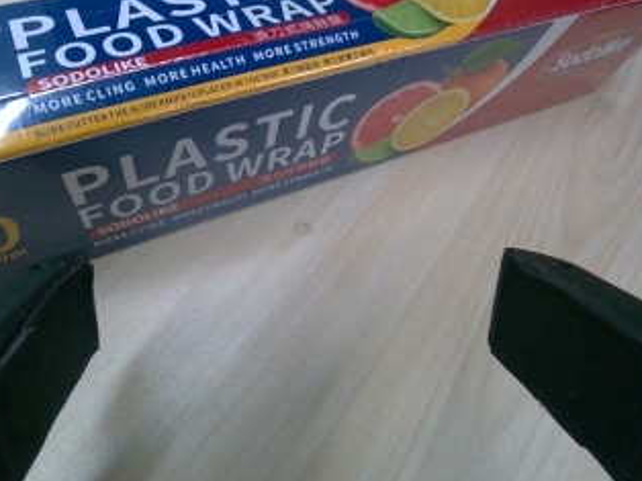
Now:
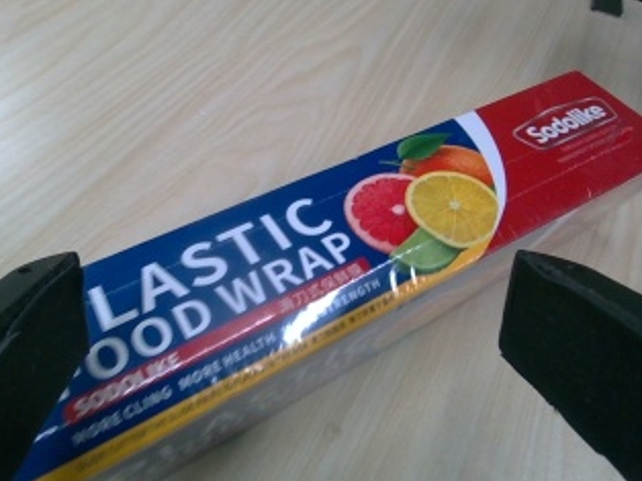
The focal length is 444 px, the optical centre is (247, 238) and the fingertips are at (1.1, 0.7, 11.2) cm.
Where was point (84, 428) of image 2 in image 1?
[46, 101]
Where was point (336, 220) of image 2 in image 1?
out of view
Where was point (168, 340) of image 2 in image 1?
[138, 48]
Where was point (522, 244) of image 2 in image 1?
[513, 41]
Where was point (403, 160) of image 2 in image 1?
out of view
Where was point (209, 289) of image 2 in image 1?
[185, 18]
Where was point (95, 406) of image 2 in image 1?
[58, 84]
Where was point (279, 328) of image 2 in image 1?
[250, 53]
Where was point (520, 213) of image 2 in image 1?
[515, 5]
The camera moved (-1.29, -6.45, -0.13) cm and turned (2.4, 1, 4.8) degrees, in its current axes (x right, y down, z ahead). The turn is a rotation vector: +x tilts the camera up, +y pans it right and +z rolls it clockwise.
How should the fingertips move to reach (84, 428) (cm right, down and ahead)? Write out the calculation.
Match in image 1: (46, 101)
Lens distortion: small
Corrected for the turn = (46, 101) rotated by (-2.4, -1, -4.8) degrees = (29, 138)
Parallax in y = 138 - 428 = -290 px
Pixels from centre = 138 - 238 = -100 px
Depth = (focal length × move down - pixels from centre × move ahead) / parallax = (444 × (-6.45) - (-100) × (-0.13)) / (-290) = (-2863.8 - 13) / (-290) = -2876.8 / (-290) = 9.9 cm
Right of the camera = (x - centre x) × depth / focal length = (84 - 247) × 9.9 / 444 = -3.6 cm
Down from the camera = (y - centre y) × depth / focal length = (428 - 238) × 9.9 / 444 = 4.2 cm
From the fingertips = (right, down, depth) - fingertips = (-3.6, 4.2, 9.9) - (1.1, 0.7, 11.2) = (-4.7, 3.5, -1.3) cm
Would closing now pinch that exact spot? no
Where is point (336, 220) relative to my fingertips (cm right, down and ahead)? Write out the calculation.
Match in image 1: out of view, so can't triangulate
Depth ≈ 13.3 cm
Right of the camera = (x - centre x) × depth / focal length = (336 - 247) × 13.3 / 444 = 2.7 cm
Down from the camera = (y - centre y) × depth / focal length = (220 - 238) × 13.3 / 444 = -0.5 cm
From the fingertips = (right, down, depth) - fingertips = (2.7, -0.5, 13.3) - (1.1, 0.7, 11.2) = (1.6, -1.2, 2.1) cm
Would closing now pinch that exact spot? no
